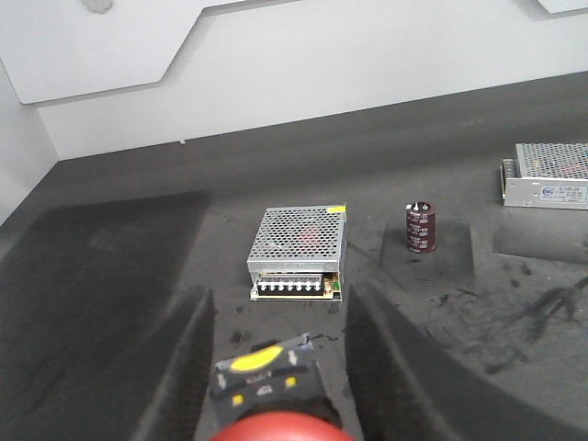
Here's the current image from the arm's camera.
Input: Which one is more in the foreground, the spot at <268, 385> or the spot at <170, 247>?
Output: The spot at <268, 385> is closer.
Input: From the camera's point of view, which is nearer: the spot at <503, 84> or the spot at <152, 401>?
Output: Should be the spot at <152, 401>.
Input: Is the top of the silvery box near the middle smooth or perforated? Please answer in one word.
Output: Perforated
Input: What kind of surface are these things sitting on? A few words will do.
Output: A flat, dark surface
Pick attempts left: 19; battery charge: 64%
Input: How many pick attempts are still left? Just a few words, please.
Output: 19 pick attempts
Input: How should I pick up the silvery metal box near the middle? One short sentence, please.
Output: Hold it by the sides of its metal case and keep clear of the row of terminals at the front.
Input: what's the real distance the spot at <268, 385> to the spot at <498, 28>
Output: That's roughly 942 mm.
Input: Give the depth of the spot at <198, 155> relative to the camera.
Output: Its depth is about 849 mm.
